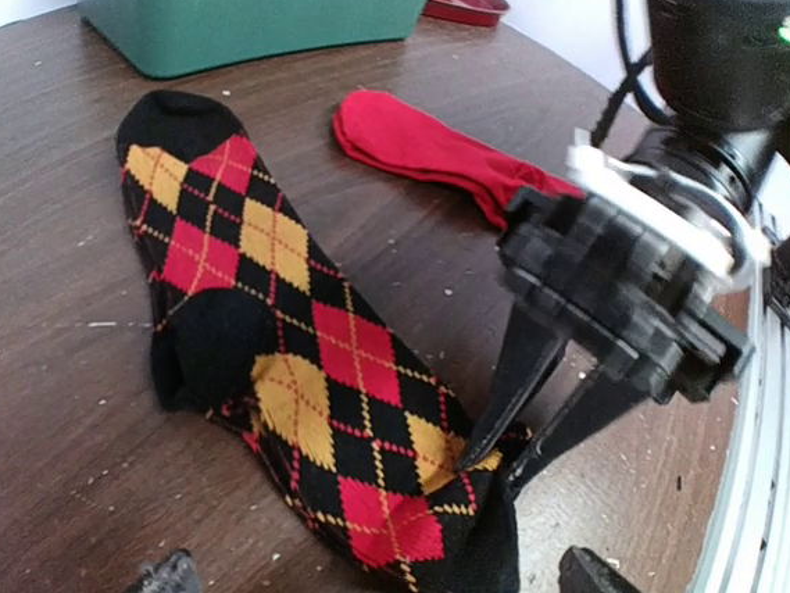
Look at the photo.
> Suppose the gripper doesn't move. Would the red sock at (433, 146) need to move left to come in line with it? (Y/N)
Y
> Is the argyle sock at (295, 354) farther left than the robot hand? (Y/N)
Y
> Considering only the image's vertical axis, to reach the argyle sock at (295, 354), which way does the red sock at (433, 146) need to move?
down
